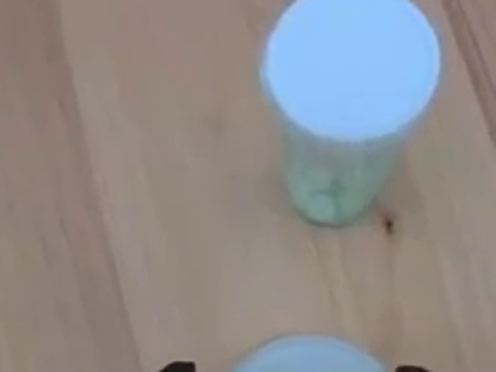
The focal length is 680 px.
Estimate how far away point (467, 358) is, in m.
0.155
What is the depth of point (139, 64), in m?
0.174
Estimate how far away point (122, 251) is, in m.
0.166
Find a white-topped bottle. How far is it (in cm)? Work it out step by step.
Location: (352, 43)
Opposite edges: (263, 54), (407, 137)
Size in the image = sqrt((407 - 263)**2 + (137 - 54)**2) = 166 px
Real size ~ 2.5 cm
Depth = focal length * real size / size in the image = 680 * 2.5 / 166 = 10.2 cm
